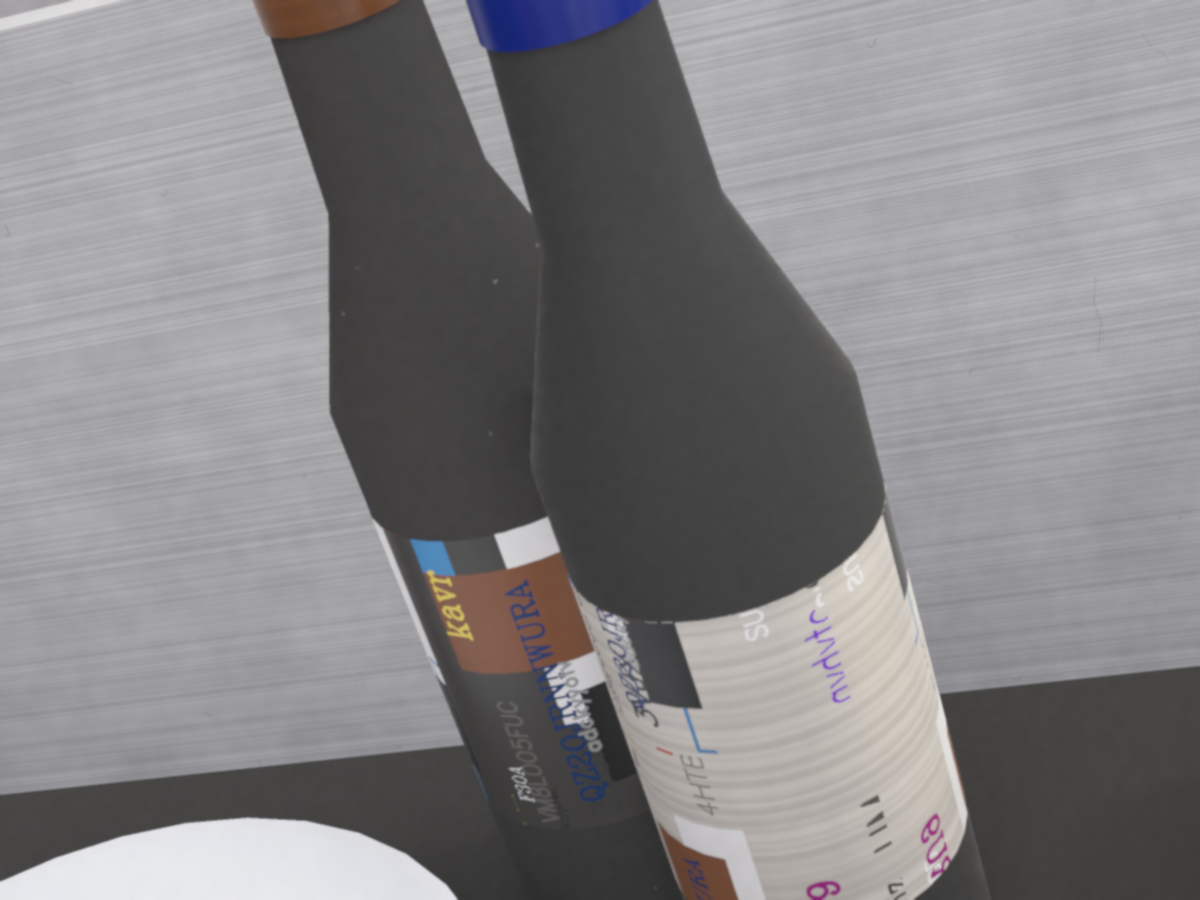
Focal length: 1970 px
| measured depth of the spot at (916, 242) | 76 cm |
| the spot at (670, 27) vs the spot at (539, 807) nearer | the spot at (539, 807) |
| the spot at (705, 428) z distance from camera | 32 cm |
| depth at the spot at (305, 178) | 80 cm |
| depth to the spot at (69, 872) | 43 cm |
| Distance (the spot at (705, 428), the spot at (539, 807)) | 13 cm |
| distance the spot at (69, 872) to the spot at (916, 242) | 44 cm |
| true distance the spot at (305, 178) to the spot at (670, 27) | 17 cm |
